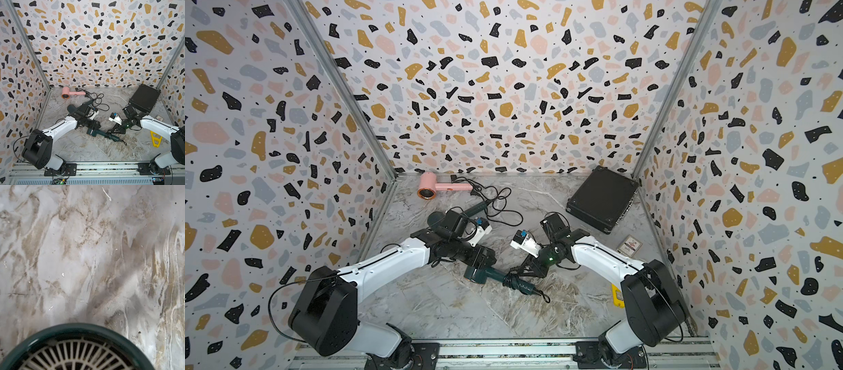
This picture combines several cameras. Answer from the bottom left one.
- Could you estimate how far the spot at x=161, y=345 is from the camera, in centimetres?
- 23.6 cm.
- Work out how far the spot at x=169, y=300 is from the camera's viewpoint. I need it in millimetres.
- 249 mm.
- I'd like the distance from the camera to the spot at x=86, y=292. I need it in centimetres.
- 19.3 cm.
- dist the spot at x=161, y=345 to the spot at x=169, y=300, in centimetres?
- 5.9 cm.
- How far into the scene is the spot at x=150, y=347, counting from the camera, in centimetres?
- 22.8 cm.
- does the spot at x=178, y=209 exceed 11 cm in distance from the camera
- Yes.
